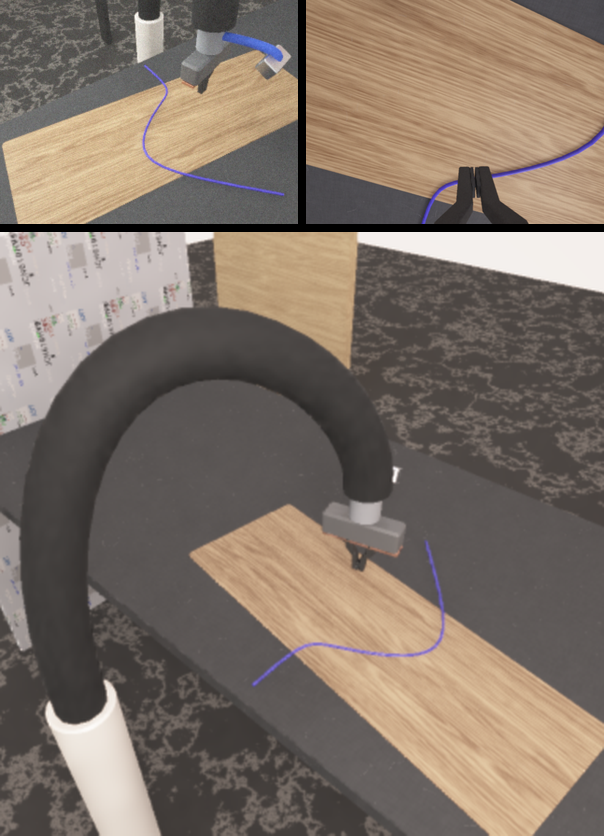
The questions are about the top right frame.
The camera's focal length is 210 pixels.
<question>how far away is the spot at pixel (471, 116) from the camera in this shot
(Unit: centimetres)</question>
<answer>Around 21.2 cm.</answer>
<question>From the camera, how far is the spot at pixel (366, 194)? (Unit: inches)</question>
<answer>10.6 in from the camera.</answer>
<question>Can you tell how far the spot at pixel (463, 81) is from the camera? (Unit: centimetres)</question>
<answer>19.5 cm from the camera.</answer>
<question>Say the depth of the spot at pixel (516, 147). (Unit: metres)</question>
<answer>The camera is 0.230 m from the spot at pixel (516, 147).</answer>
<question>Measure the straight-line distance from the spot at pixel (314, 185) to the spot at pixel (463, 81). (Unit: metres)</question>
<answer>The distance is about 0.232 m.</answer>
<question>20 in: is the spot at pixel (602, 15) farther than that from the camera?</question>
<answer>no</answer>
